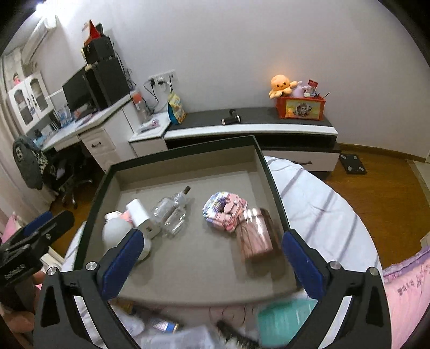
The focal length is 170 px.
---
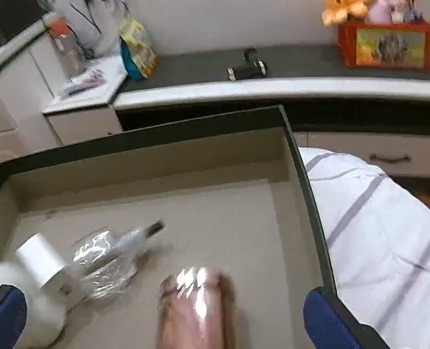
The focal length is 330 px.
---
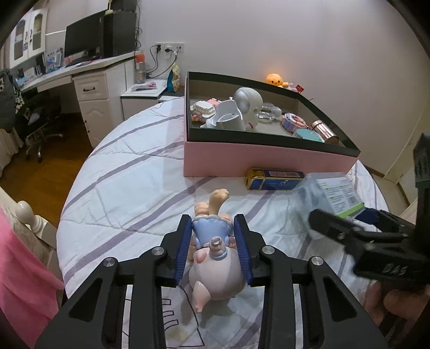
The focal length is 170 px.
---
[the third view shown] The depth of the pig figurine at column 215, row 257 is 3 in.
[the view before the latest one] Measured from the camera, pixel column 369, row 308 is 7 in away.
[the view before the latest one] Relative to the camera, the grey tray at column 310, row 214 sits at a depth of 8 in.
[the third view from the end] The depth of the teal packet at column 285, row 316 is 4 in.
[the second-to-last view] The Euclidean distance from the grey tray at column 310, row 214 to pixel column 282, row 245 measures 2 in.
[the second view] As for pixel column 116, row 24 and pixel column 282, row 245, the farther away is pixel column 116, row 24.
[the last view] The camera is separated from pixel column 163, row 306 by 3 in.
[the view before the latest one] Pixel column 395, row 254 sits 8 in from the camera.
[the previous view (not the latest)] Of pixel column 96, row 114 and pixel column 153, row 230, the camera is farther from pixel column 96, row 114.
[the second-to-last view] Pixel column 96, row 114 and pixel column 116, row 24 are 17 in apart.
